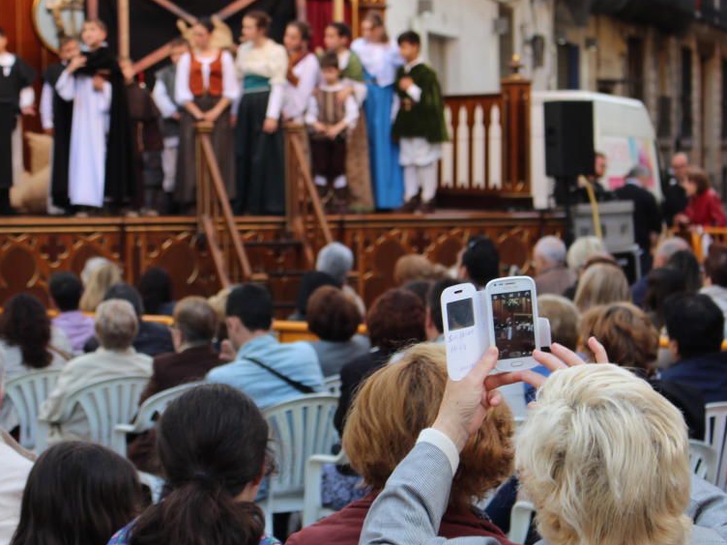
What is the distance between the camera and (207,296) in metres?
13.2

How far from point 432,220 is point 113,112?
3.12 metres

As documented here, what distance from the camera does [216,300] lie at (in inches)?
296

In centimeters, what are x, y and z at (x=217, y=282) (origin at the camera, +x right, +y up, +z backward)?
(-128, -9, -1309)

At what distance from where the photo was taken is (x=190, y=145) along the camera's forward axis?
13.6m

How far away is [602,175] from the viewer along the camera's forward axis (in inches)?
579

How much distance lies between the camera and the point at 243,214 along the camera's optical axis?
1401cm

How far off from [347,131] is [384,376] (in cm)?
1135

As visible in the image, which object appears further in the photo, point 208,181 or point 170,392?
point 208,181

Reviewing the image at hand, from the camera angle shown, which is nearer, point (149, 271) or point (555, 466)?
point (555, 466)

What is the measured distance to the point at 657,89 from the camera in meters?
31.2

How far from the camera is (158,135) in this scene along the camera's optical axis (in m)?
13.6

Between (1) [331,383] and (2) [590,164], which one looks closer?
(1) [331,383]

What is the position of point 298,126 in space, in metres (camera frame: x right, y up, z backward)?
(-0.56, 1.25, -12.82)

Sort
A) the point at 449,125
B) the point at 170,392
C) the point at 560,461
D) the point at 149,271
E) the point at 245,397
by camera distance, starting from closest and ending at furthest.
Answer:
the point at 560,461 → the point at 245,397 → the point at 170,392 → the point at 149,271 → the point at 449,125

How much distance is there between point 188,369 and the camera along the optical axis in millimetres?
6237

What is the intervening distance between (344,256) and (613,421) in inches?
281

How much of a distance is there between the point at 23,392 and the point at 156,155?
7.31 m

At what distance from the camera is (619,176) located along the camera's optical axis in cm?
1852

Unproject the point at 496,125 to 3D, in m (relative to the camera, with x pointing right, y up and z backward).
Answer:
(1.38, 1.53, -15.64)

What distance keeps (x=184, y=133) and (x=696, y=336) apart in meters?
8.61

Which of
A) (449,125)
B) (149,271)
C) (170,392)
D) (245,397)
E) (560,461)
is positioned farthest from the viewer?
(449,125)

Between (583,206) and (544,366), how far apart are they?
1073 cm
